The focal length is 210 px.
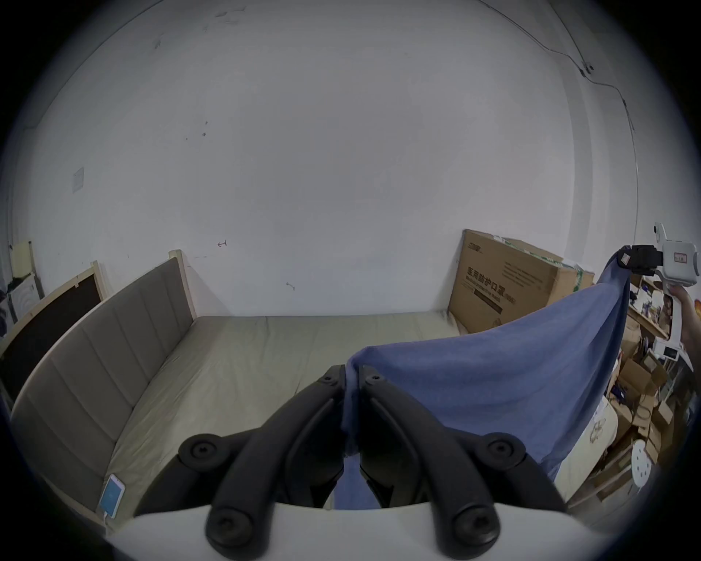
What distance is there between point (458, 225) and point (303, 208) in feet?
2.658

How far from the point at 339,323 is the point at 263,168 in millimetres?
815

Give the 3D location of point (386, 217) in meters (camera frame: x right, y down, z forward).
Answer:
(0.171, -0.303, 0.952)

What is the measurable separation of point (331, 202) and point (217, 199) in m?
0.542

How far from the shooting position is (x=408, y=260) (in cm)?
105.4

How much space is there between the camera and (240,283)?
958 millimetres

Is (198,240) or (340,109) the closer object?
(340,109)

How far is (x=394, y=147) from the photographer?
822 mm

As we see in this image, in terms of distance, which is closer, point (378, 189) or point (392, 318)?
point (378, 189)

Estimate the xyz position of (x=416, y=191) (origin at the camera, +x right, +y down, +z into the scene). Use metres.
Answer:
(0.318, -0.438, 0.920)

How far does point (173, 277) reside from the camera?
76.3 cm

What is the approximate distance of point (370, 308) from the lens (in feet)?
3.689

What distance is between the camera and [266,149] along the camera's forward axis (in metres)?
0.745

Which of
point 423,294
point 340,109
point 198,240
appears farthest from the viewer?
point 423,294

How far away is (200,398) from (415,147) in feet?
4.479

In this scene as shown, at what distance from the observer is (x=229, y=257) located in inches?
35.44

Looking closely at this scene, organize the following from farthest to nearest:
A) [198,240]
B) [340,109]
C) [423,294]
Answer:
[423,294] > [198,240] > [340,109]

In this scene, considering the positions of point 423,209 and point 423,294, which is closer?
point 423,209

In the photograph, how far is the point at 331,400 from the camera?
77 millimetres

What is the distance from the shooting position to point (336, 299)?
107.2 centimetres

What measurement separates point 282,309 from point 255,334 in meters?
0.207

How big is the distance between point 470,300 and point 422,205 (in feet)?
1.834

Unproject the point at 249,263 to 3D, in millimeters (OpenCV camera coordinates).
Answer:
(-488, -85, 931)
